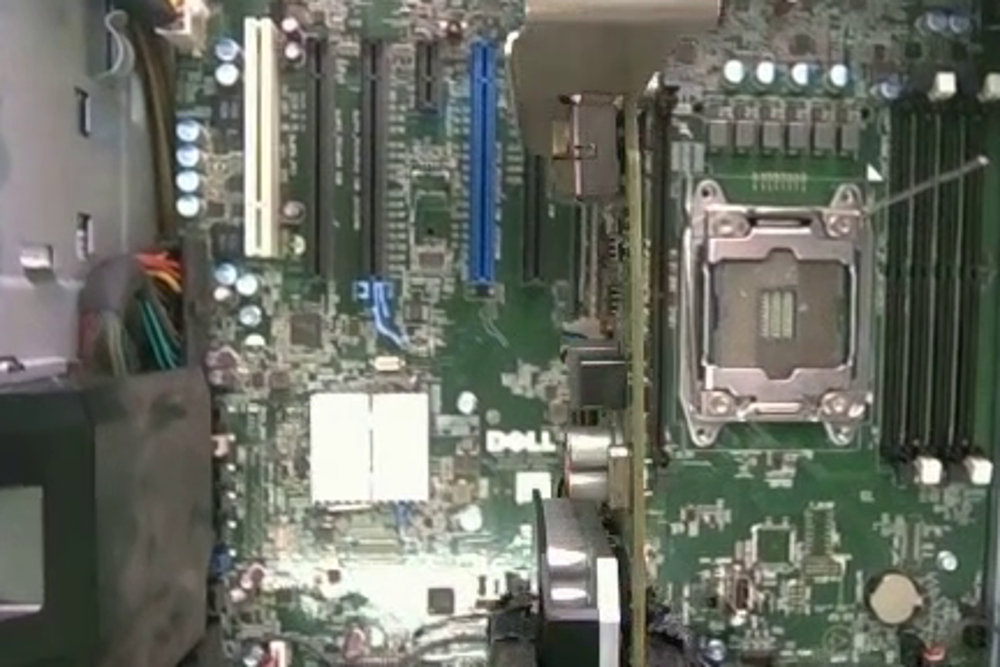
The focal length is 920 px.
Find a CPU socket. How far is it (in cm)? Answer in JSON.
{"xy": [776, 279], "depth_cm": 35.5}
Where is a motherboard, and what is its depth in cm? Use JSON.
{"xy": [410, 292], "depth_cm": 34.9}
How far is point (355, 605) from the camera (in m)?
0.355
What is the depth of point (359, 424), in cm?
34.6
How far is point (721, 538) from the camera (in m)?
0.362
